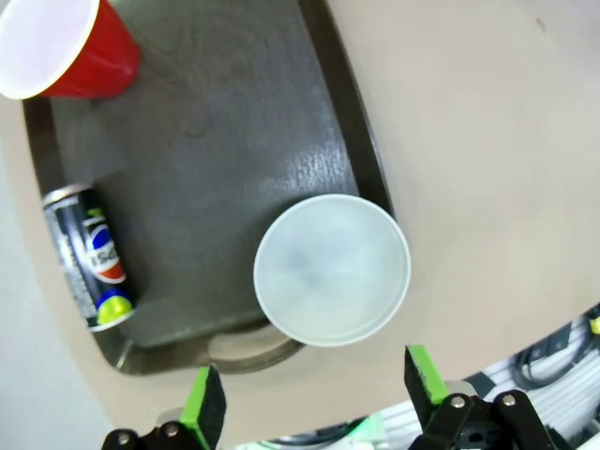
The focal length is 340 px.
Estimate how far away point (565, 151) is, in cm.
32.8
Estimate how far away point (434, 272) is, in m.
0.320
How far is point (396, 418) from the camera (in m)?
0.512
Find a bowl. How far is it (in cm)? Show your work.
Location: (332, 270)
Endpoints: (253, 270), (410, 270)
Span in the image = 410 − 253 = 157 px
Real span ≈ 12.5 cm
Depth = focal length × real span / span in the image = 340 × 12.5 / 157 = 27.1 cm
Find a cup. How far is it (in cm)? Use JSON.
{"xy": [65, 47], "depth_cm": 14.9}
